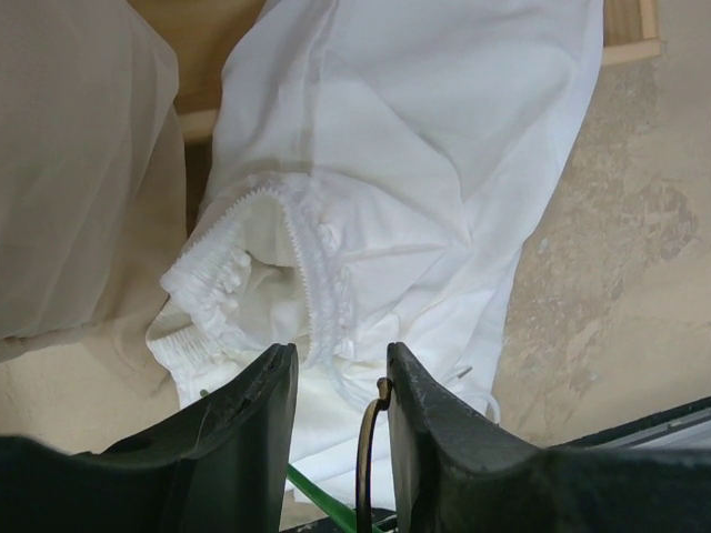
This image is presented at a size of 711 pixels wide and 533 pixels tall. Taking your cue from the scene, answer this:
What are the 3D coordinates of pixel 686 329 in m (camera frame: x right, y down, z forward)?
(0.351, 0.067, 0.494)

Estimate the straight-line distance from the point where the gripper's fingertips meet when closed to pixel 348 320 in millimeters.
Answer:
196

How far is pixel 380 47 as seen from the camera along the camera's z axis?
0.357m

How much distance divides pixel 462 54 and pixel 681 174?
0.282m

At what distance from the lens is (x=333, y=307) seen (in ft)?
1.059

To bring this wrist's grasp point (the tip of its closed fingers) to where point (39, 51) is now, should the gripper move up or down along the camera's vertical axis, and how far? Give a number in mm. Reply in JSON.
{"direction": "up", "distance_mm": 70}

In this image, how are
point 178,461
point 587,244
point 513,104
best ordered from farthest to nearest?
point 587,244, point 513,104, point 178,461

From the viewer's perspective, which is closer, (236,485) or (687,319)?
(236,485)

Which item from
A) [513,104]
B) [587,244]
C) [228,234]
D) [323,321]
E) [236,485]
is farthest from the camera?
[587,244]

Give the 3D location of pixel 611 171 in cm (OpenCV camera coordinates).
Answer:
(24.8, -9.2, 45.5)

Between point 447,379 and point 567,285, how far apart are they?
155 mm

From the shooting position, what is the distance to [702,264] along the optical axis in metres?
0.489

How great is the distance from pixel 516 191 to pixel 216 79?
24.9cm

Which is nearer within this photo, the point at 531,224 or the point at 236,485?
the point at 236,485

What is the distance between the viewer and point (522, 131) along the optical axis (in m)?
0.368

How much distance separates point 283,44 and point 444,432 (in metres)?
0.317

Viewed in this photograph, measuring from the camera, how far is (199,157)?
0.355m

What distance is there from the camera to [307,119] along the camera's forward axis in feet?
1.073

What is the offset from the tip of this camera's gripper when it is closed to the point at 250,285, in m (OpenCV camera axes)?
(-0.062, -0.014, 0.159)

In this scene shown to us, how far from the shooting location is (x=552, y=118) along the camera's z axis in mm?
360

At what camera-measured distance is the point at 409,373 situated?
111 mm

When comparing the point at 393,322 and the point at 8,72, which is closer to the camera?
the point at 8,72

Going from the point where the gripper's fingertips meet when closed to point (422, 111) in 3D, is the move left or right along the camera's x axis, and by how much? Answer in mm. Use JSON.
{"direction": "right", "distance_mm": 55}

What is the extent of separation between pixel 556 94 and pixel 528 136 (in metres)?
0.035

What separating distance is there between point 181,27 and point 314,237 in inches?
8.01

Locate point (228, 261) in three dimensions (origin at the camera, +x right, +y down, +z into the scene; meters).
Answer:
(-0.076, -0.003, 0.287)

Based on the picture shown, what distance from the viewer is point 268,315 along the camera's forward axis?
319 mm
